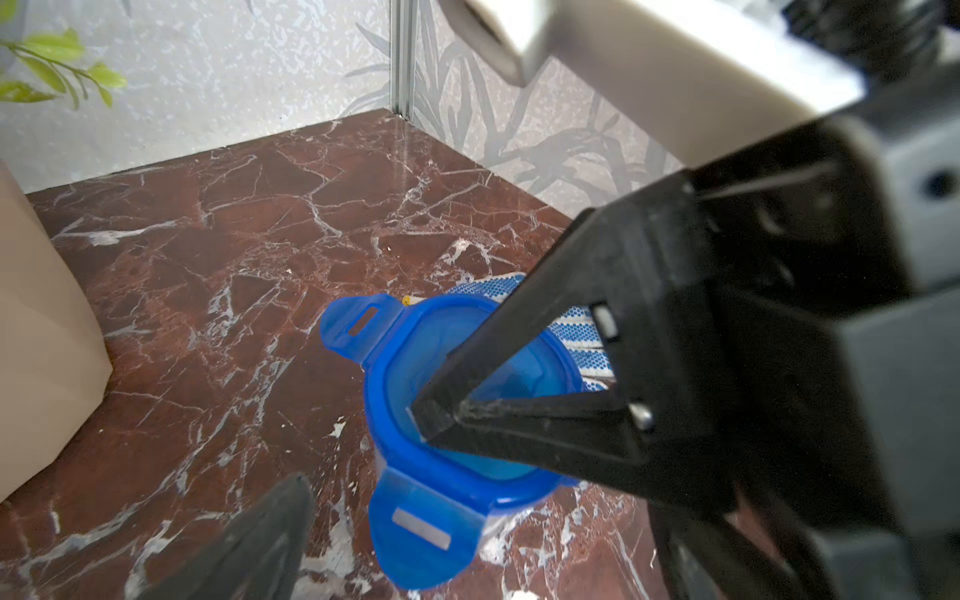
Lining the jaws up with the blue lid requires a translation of 12 millimetres to the left and 10 millimetres down.
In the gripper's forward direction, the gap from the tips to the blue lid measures 6 millimetres.
